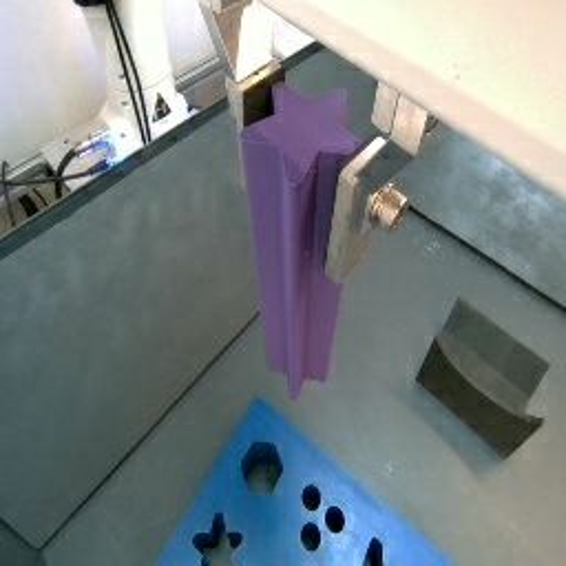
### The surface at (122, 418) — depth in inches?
15.9 inches

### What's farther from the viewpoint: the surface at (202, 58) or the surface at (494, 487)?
the surface at (202, 58)

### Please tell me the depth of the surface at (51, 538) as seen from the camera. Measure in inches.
14.5 inches

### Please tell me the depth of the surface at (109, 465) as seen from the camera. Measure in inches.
15.6 inches

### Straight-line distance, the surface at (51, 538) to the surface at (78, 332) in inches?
6.5 inches

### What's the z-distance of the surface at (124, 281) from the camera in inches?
16.1 inches

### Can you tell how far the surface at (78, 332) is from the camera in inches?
15.0 inches

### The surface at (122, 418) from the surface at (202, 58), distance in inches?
32.9 inches

